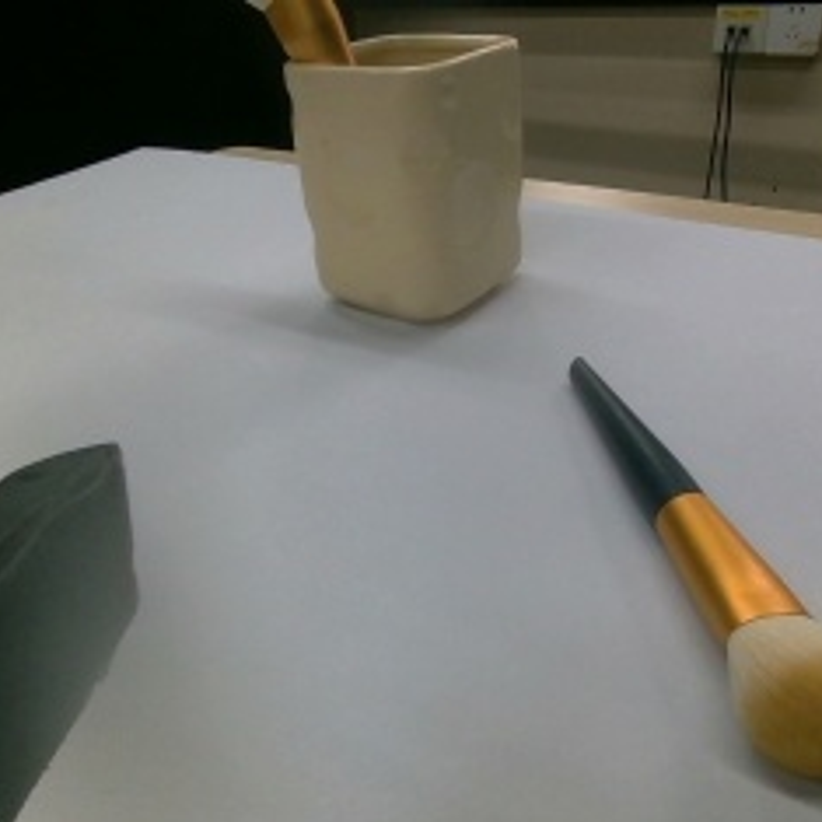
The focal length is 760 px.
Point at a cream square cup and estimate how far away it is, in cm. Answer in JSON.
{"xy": [407, 169], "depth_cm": 29.9}
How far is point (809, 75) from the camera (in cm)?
128.4
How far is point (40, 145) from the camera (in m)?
0.928
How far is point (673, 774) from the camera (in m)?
0.159
